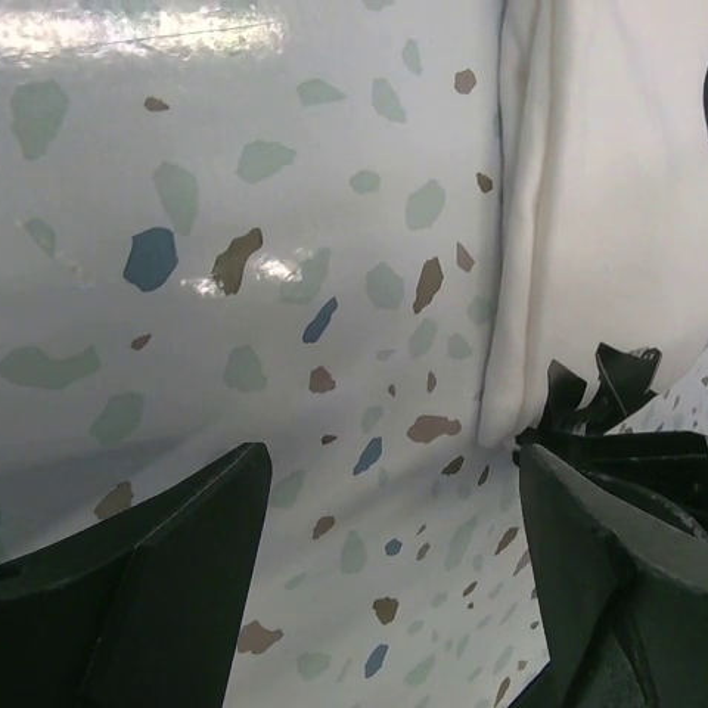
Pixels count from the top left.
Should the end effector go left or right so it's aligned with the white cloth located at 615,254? Right, as far as I can tell.
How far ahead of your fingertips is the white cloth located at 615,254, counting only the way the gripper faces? The white cloth located at 615,254: 0.116 m.
